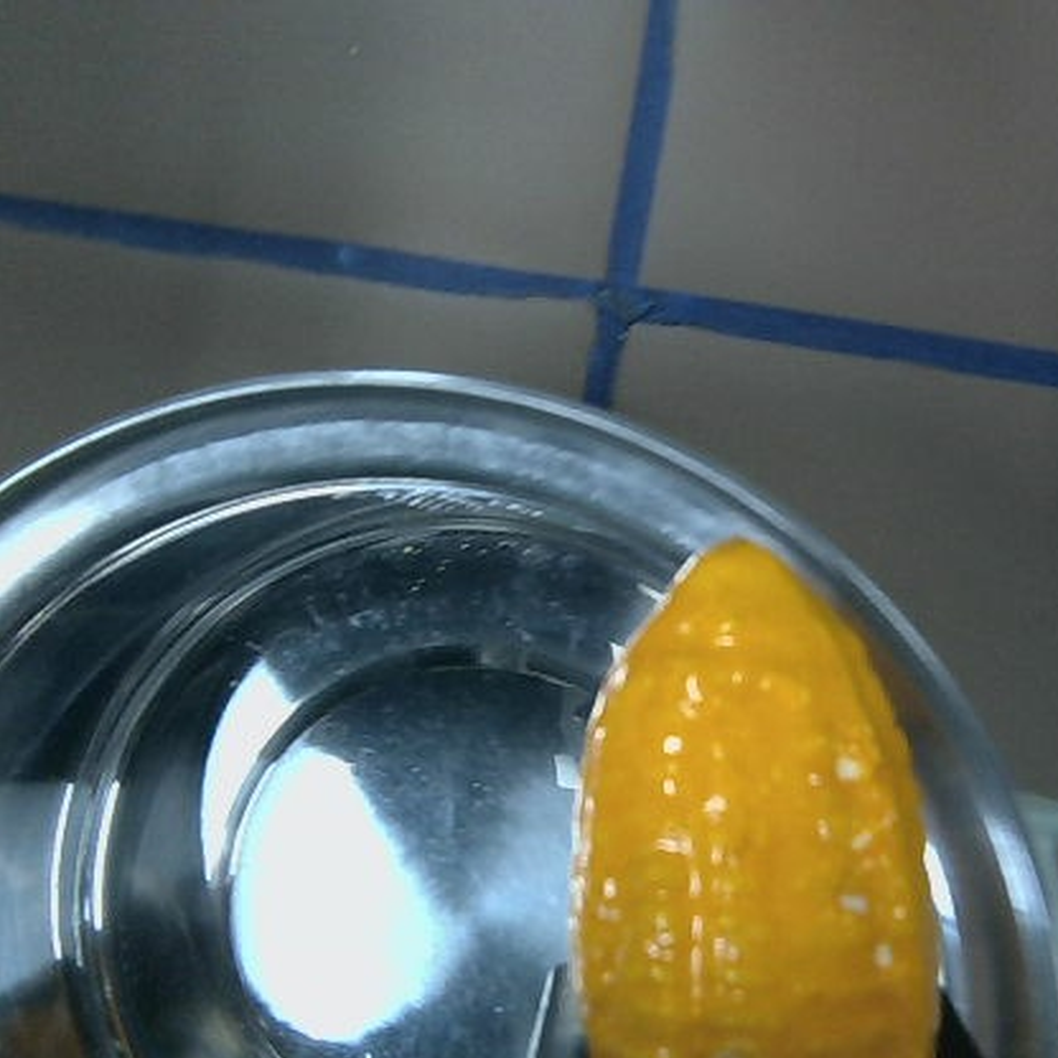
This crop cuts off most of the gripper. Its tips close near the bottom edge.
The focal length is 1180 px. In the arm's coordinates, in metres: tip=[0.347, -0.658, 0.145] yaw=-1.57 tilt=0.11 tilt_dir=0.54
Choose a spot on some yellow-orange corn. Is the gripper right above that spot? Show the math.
Yellow-orange corn: pixel (754, 901)
Where the gripper would land: (743, 1044)
Error right in the picture ≈ 0.001 m
Error up in the picture ≈ 0.029 m
Picture right, in the arm's axes = (cos(yaw), sin(yaw)) = (cos(-1.57), sin(-1.57)) = (0.001, -1.000)
Picture up, in the arm's axes = (-sin(yaw), cos(yaw)) = (1.000, 0.001)
Move = error right * picture right + error up * picture up = 0.001 * (0.001, -1.000) + 0.029 * (1.000, 0.001) = (0.029, -0.001) m
Target = tip + move = (0.347, -0.658) + (0.029, -0.001) = (0.376, -0.659) m
Distance to move = sqrt(0.029^2 + (-0.001)^2) = 0.029 m
Lined up (within 0.02 m)? 0.029 >= 0.02, so no
